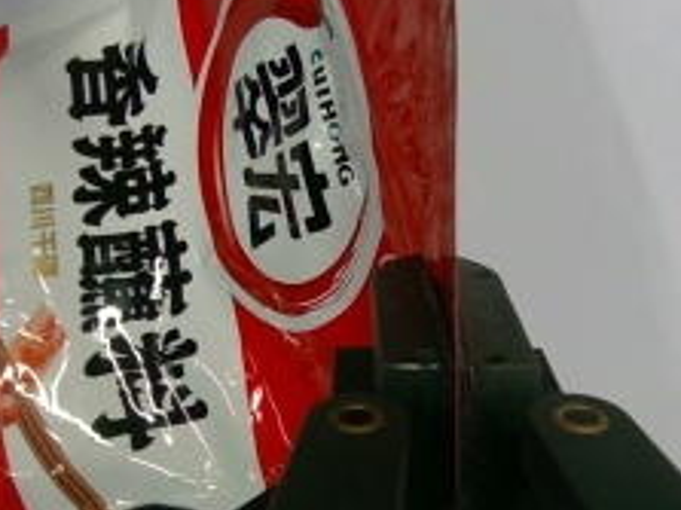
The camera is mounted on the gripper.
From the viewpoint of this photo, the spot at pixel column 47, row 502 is 0.169 m away.
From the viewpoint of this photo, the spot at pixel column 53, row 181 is 0.189 m away.
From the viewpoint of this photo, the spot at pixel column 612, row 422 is 0.068 m away.
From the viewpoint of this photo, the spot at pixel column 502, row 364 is 0.078 m away.
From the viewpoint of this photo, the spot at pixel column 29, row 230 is 0.185 m away.
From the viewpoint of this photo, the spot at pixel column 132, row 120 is 0.191 m away.
